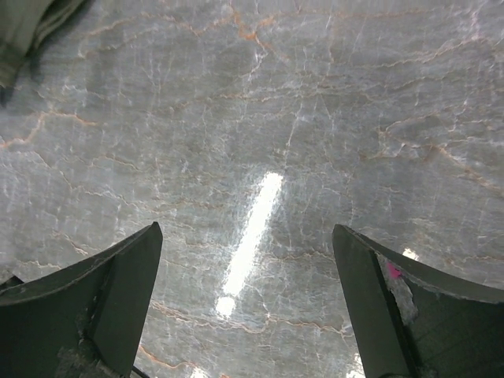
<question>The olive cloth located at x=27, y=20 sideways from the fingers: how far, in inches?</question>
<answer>left by 8.5 in</answer>
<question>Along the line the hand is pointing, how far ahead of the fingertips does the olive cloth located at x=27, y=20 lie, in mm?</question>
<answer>243 mm</answer>
